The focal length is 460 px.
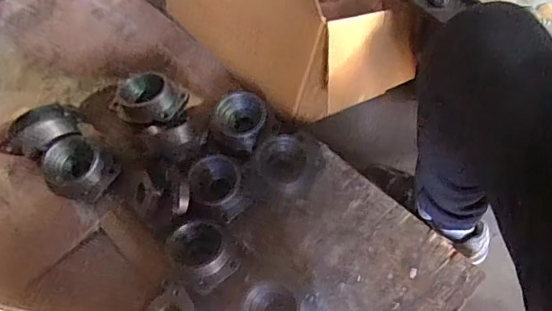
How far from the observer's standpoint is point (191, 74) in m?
0.955

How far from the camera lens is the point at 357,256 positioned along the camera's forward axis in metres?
0.715

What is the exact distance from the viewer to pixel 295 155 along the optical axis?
79.5 centimetres

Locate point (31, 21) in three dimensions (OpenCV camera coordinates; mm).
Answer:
(-477, -262, 1079)

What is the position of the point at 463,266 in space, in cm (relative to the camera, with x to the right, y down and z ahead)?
(29.9, 17.6, 67.9)

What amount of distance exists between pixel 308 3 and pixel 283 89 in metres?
0.164

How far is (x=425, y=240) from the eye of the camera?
709 mm

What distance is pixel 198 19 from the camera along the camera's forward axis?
94.7 centimetres

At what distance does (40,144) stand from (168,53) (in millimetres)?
288

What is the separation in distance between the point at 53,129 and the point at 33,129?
1.06 inches

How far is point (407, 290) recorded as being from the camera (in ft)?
2.219

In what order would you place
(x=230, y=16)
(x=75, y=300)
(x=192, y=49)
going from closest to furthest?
1. (x=75, y=300)
2. (x=230, y=16)
3. (x=192, y=49)

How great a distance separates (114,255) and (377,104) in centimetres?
57.8

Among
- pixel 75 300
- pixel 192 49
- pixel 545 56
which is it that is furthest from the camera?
pixel 192 49

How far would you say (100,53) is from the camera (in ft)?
3.291

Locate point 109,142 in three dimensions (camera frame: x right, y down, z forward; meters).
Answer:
(-0.264, -0.015, 0.833)

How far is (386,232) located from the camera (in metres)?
0.725

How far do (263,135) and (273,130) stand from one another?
0.065 feet

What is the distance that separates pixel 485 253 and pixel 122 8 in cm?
86.6

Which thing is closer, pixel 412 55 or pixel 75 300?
pixel 75 300

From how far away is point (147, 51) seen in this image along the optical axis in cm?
98.4
